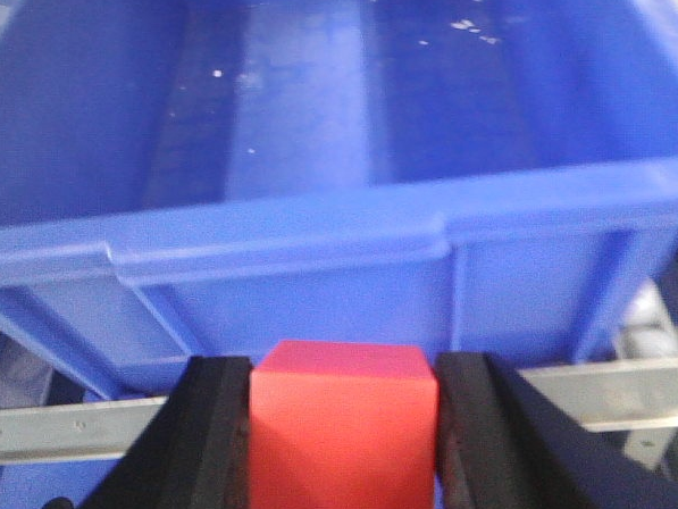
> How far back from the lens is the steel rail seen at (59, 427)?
It's 0.355 metres away.
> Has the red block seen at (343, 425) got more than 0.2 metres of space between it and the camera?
nope
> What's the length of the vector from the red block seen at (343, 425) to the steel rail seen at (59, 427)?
Looks like 0.323 metres.
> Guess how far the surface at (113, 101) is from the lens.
Around 0.421 metres.
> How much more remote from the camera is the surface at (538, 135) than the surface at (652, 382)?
0.102 metres more distance.
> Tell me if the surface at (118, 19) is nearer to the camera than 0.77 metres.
yep
